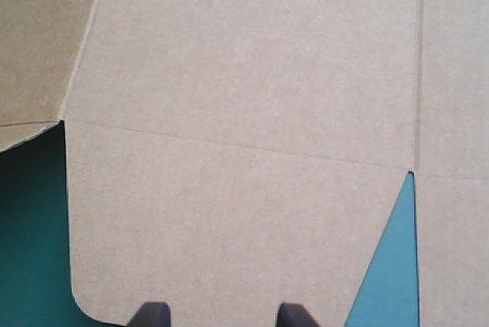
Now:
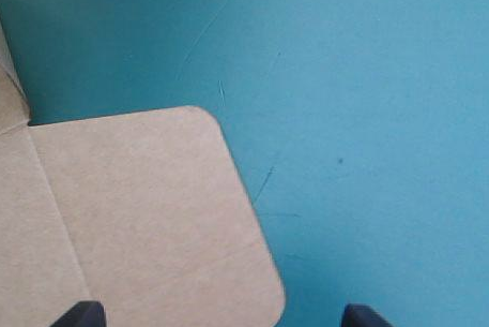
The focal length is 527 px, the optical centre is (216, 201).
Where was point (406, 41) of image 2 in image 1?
out of view
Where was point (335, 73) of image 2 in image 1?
out of view
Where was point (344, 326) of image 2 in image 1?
on the gripper
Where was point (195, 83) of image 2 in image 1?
out of view
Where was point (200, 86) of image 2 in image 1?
out of view
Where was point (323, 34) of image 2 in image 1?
out of view
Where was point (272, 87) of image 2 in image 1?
out of view
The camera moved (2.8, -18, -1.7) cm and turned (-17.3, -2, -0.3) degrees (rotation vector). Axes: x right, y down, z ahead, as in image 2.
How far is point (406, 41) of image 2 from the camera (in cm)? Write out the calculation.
Match in image 1: out of view, so can't triangulate
Estimated depth: about 27.7 cm
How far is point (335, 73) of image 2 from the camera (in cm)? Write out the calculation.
Match in image 1: out of view, so can't triangulate
Estimated depth: about 28.1 cm
